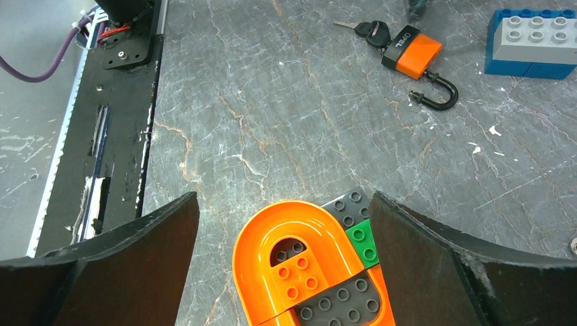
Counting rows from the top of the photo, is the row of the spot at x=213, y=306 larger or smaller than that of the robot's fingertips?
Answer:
Larger
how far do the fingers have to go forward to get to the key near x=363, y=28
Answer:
Around 24.6 cm
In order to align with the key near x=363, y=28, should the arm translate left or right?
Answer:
Right
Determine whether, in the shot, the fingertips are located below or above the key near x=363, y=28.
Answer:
Below
